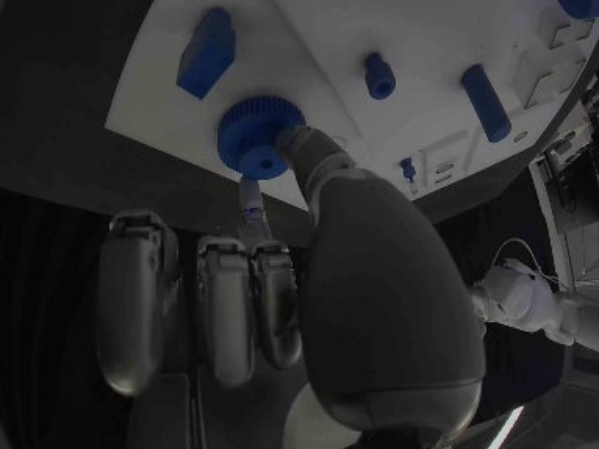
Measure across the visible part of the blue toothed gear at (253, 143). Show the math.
Physical size ≈ 4.5 cm
Edges: (241, 173), (272, 97)
Apparent size = √((272 − 241)² + (173 − 97)²) = 82 px
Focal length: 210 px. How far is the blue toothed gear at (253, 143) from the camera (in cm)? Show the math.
Depth = focal length × physical size / apparent size = 210 × 4.5 / 82 = 11.5 cm
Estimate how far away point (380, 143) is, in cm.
15.9
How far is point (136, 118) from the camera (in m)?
0.098
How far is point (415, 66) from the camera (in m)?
0.095
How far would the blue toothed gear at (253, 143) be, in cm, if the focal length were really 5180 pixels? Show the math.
Depth = focal length × physical size / apparent size = 5180 × 4.5 / 82 = 284.3 cm
